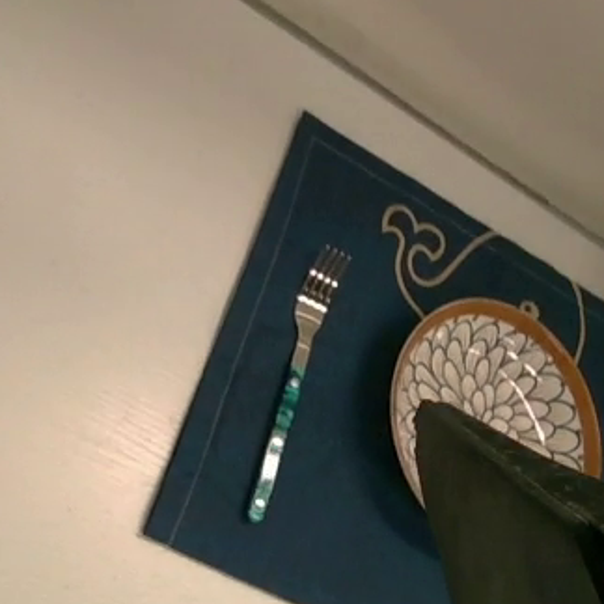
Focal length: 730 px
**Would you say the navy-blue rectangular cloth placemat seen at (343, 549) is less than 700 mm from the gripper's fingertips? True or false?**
True

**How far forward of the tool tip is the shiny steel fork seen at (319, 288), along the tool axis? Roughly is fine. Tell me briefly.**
Approximately 306 mm.

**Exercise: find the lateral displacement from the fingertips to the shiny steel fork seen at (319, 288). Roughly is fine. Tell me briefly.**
Around 82 mm right.

